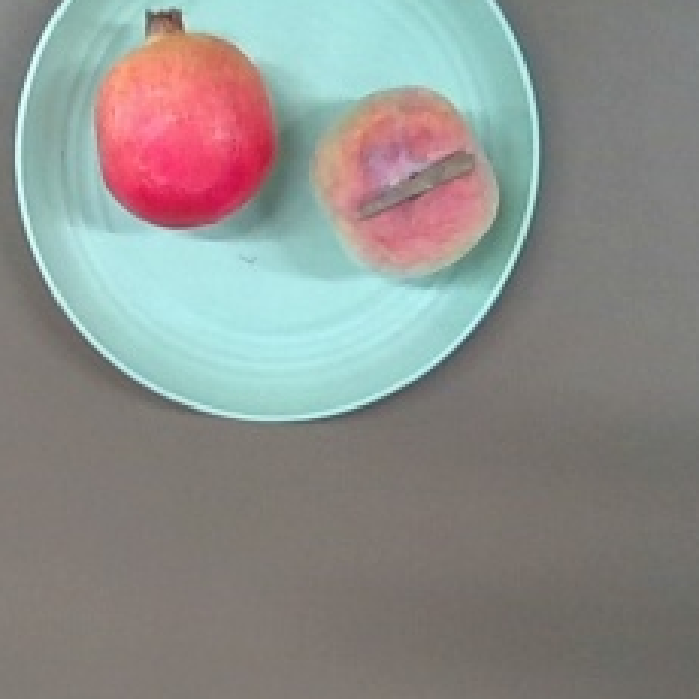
Checking the red-yellow fruit at x=189, y=137 against the plate at x=249, y=319, the one with less depth is the red-yellow fruit.
The red-yellow fruit at x=189, y=137 measures 7.4 centimetres across.
Measured in 3D, the distance from the plate at x=249, y=319 to the red-yellow fruit at x=189, y=137 is 10.4 centimetres.
